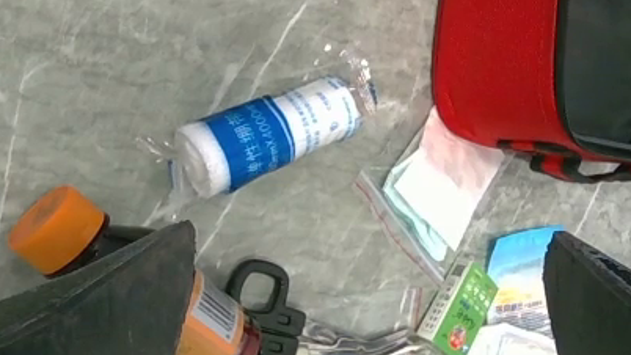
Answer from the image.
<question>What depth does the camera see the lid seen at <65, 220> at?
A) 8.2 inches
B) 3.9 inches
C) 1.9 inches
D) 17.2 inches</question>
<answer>A) 8.2 inches</answer>
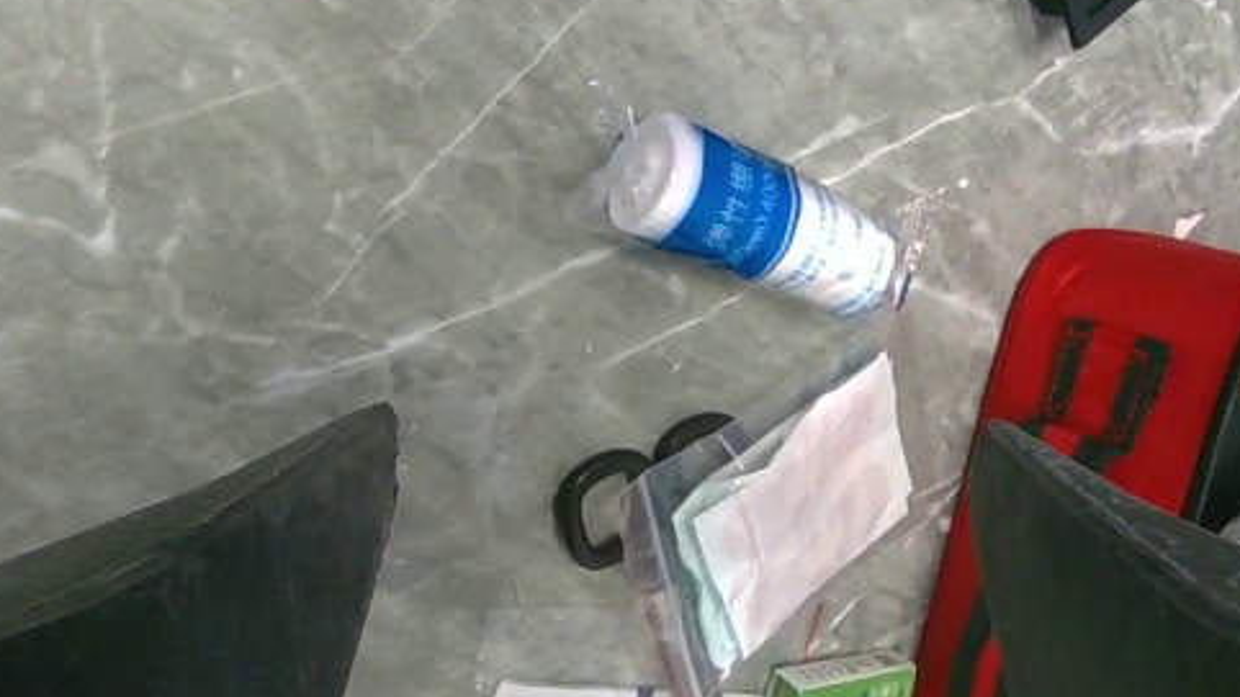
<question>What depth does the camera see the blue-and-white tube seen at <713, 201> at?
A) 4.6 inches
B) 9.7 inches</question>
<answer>B) 9.7 inches</answer>
